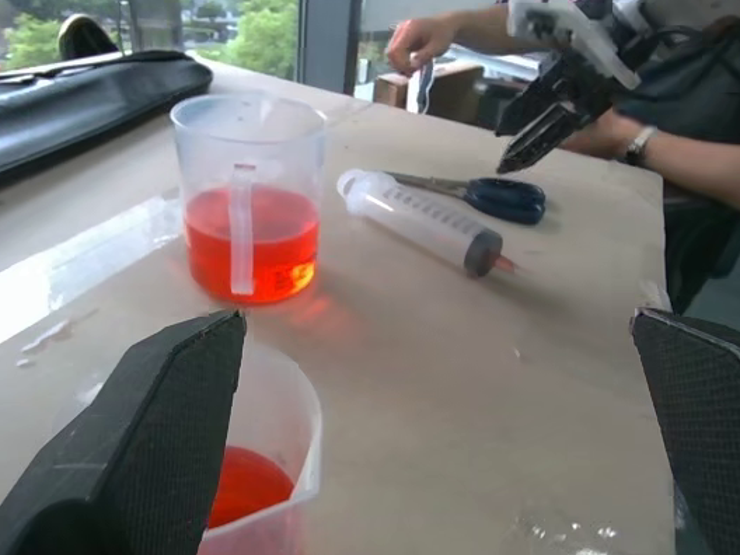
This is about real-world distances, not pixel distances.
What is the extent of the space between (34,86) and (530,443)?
1.695 ft

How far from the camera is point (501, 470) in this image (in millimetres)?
250

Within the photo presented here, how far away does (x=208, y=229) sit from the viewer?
32.5cm

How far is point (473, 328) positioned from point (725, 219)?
0.69 metres

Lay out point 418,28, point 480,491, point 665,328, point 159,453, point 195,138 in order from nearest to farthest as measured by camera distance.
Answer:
point 159,453 < point 665,328 < point 480,491 < point 195,138 < point 418,28

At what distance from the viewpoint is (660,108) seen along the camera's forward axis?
829 millimetres

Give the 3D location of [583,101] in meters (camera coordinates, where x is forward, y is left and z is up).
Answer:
(0.394, -0.153, 0.125)

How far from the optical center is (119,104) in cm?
54.0

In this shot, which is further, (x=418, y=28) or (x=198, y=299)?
(x=418, y=28)

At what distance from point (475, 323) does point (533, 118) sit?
0.18 meters

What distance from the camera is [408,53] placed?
638 mm

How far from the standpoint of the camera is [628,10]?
1.208 ft

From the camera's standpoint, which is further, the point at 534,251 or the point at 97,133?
the point at 97,133

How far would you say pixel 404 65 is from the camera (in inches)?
25.16

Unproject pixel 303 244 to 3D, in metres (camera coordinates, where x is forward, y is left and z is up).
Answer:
(0.343, 0.039, 0.020)

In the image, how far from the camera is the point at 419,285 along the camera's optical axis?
373 mm

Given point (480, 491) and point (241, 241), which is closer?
point (480, 491)

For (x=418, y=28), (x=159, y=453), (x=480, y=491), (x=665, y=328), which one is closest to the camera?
(x=159, y=453)

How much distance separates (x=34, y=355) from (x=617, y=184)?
59.1 cm

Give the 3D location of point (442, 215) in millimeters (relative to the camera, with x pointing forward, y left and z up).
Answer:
(413, -55, 46)

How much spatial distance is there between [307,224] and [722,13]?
0.953 ft

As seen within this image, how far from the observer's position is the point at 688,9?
0.35 m

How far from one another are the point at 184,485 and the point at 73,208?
1.295ft
